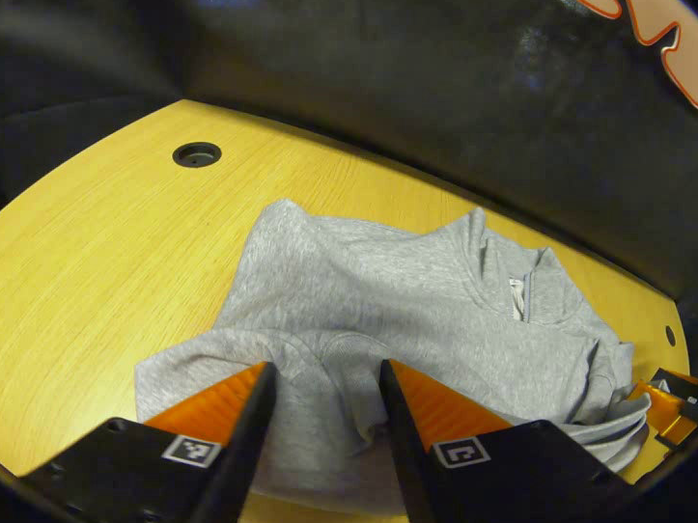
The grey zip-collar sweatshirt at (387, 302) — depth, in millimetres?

208 mm.

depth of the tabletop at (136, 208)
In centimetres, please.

21.5 cm.

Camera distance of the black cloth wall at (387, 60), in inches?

10.1 in.

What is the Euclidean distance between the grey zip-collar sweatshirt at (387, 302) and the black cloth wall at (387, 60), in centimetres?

27.2 cm.

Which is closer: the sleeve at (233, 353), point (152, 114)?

The sleeve at (233, 353).

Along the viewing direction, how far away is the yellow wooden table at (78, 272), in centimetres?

16.2 cm.

